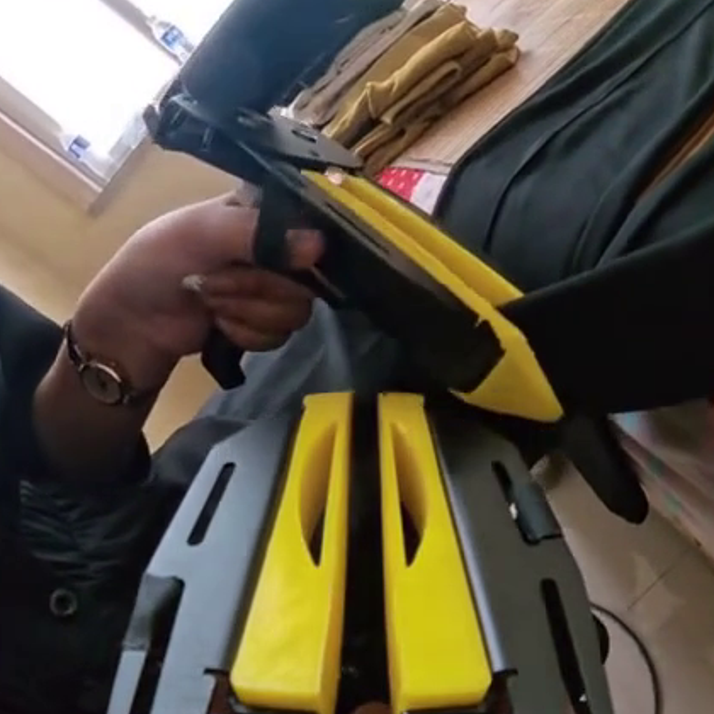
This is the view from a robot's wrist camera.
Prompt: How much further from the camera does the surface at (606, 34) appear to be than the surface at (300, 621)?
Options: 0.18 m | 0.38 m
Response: 0.38 m

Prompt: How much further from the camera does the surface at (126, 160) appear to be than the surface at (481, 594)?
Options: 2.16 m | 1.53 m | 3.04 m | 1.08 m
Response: 1.53 m

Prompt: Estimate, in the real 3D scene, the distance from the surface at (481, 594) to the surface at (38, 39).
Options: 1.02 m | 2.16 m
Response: 2.16 m

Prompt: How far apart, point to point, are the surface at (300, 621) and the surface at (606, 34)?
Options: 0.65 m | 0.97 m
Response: 0.65 m

